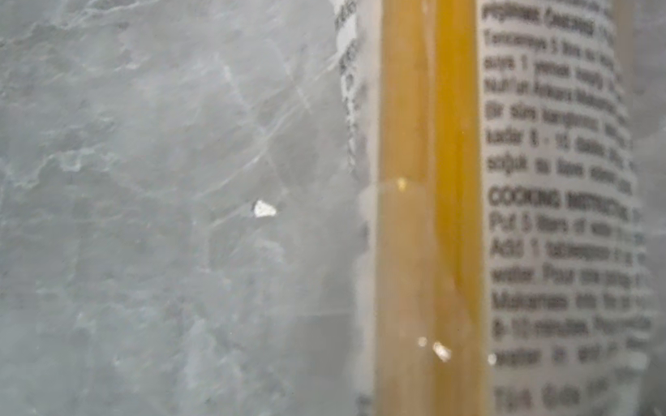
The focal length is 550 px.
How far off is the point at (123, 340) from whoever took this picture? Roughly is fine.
Maybe 16cm.
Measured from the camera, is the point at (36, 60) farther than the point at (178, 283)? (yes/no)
Yes
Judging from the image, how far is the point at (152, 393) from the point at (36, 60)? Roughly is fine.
~10cm
